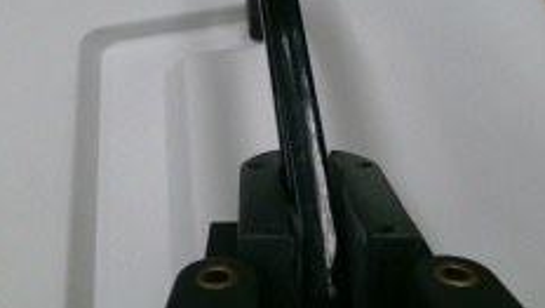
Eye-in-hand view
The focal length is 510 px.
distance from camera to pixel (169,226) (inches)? Maybe 5.3 in.
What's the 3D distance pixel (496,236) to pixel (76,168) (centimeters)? Estimated: 11.0 cm.
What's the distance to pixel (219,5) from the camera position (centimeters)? I'd say 16.1 cm.
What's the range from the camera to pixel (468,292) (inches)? 2.6 in, roughly.
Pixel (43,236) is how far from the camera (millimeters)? That's 130 mm.
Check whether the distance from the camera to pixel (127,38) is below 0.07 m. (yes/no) no
